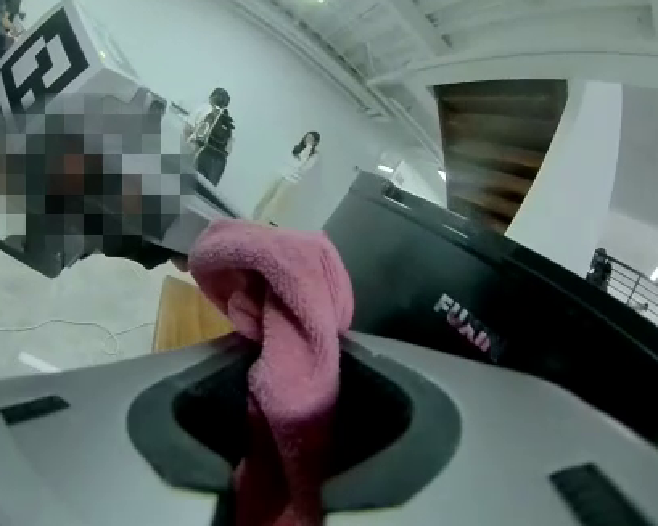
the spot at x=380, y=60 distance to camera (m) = 2.23
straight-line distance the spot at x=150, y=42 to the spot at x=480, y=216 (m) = 4.46
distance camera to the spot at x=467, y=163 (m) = 2.44
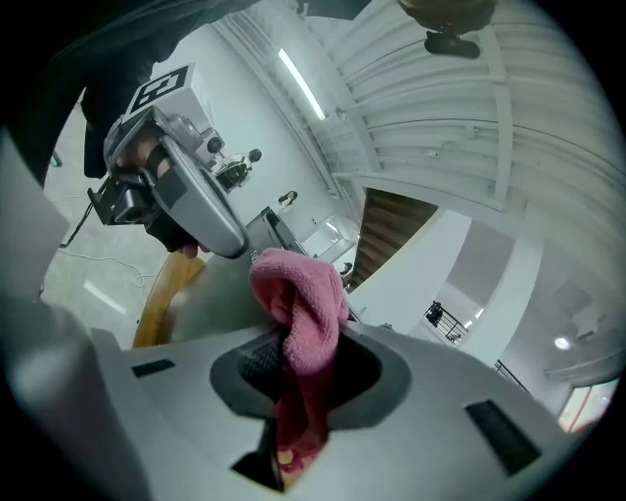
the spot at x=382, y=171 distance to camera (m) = 2.10
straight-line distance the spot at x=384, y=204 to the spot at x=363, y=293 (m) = 1.77
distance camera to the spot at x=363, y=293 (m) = 1.29
